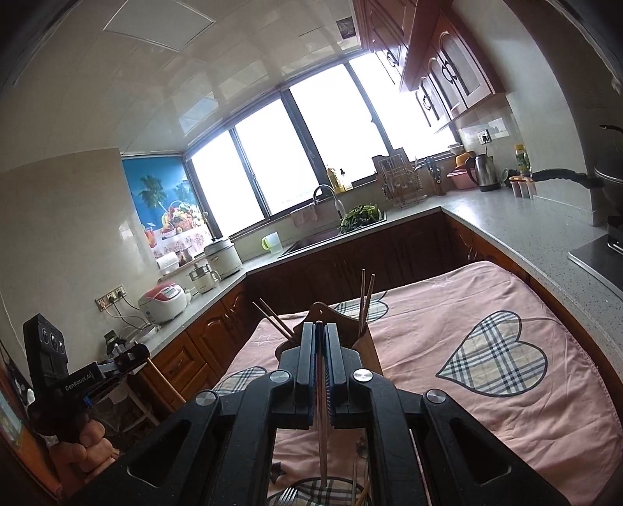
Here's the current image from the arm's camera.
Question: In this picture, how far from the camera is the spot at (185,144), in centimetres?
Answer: 217.4 cm

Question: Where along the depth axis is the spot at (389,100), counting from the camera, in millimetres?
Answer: 1693 mm

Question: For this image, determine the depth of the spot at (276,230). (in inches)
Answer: 86.0 in

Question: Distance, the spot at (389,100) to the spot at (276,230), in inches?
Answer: 63.6 in

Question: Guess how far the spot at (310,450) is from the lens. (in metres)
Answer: 0.298 m

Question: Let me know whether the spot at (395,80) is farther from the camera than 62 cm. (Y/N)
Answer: Y

